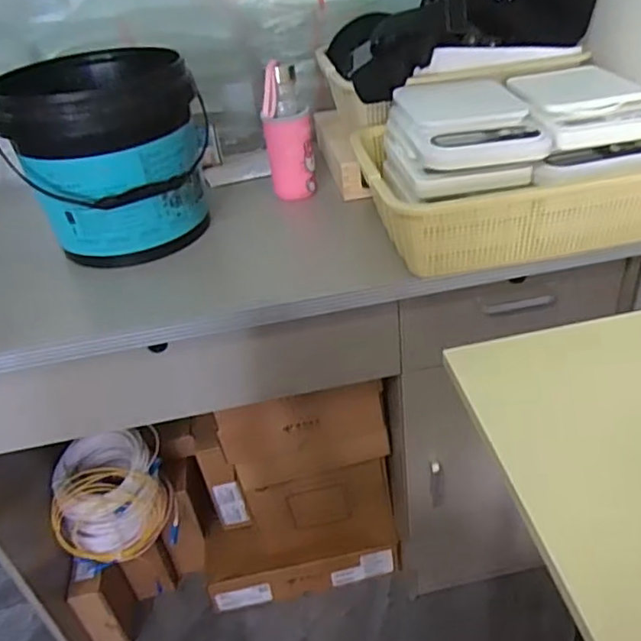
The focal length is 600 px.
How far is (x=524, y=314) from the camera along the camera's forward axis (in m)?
0.766

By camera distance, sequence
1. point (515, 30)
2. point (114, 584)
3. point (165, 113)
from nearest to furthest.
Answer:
point (165, 113)
point (515, 30)
point (114, 584)

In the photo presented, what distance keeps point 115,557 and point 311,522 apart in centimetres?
34.7

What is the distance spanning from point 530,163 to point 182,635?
110.5 centimetres

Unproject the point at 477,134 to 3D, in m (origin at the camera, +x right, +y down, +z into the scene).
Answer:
(0.172, -0.204, 0.651)

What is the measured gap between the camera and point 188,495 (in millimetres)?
1167

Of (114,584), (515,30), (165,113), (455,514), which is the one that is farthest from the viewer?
(114,584)

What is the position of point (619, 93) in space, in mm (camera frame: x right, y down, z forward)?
(362, -274, 711)

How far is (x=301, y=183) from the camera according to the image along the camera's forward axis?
0.860 meters

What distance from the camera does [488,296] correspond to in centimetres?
75.2

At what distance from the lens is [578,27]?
80.3 centimetres

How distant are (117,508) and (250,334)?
1.567 feet

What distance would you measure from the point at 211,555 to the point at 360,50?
0.972m

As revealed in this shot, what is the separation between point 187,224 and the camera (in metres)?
0.780

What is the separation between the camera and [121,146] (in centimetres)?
70.4

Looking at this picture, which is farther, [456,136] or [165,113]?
[165,113]

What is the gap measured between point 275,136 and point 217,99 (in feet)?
0.824

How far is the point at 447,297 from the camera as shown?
0.744 m

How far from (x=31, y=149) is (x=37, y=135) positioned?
0.057ft

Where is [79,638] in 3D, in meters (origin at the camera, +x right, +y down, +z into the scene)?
(-0.414, 0.547, 1.066)

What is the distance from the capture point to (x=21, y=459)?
0.961 metres

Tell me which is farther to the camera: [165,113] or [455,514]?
[455,514]
